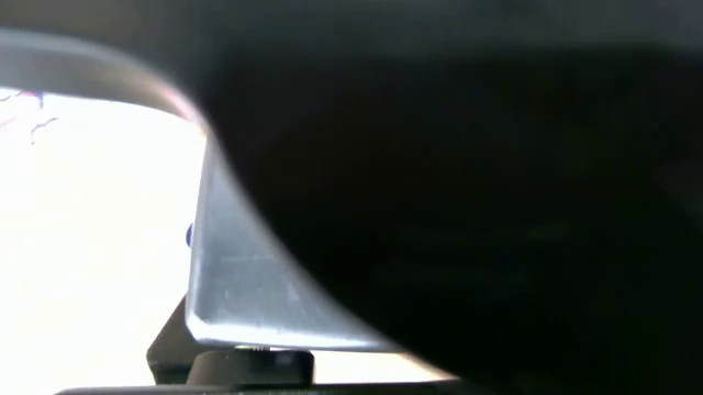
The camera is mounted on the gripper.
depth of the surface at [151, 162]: 27 cm
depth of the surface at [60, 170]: 25 cm
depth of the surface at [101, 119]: 26 cm
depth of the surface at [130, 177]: 27 cm
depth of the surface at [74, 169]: 26 cm
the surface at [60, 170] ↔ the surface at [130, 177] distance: 4 cm
